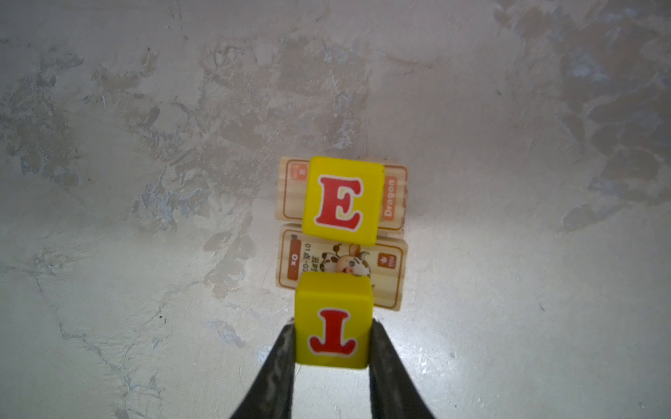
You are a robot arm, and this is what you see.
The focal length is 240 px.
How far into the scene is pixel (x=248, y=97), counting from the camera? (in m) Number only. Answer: 0.193
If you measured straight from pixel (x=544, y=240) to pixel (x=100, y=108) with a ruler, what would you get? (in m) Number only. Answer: 0.378
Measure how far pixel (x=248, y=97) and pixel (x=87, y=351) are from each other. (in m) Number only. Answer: 0.277
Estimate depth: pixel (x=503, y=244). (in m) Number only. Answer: 0.163
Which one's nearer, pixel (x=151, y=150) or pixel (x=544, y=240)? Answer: pixel (x=544, y=240)
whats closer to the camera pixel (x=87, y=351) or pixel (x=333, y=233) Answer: pixel (x=333, y=233)
